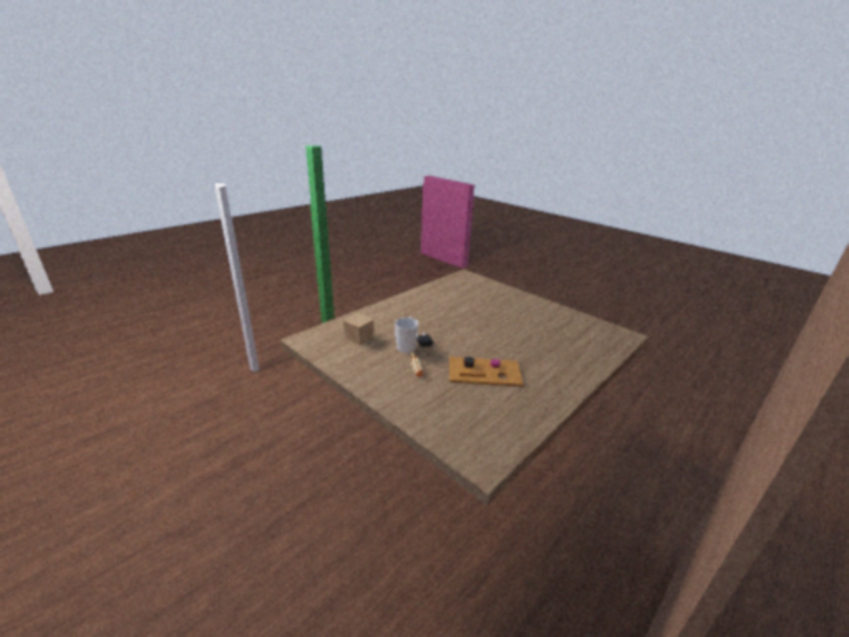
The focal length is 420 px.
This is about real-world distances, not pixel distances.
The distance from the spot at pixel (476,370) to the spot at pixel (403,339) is 19.7cm.
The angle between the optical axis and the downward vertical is 62°.
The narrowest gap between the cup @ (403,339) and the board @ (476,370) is 9.5cm.
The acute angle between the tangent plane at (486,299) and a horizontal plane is 0°.
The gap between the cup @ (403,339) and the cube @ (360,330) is 7.5cm.
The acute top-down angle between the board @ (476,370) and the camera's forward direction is 88°.
